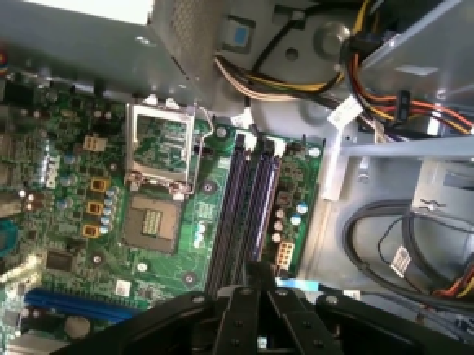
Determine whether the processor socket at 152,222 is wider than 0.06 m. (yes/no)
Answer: no
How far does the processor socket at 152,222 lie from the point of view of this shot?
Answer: about 0.227 m
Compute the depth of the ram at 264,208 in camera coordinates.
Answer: about 0.212 m
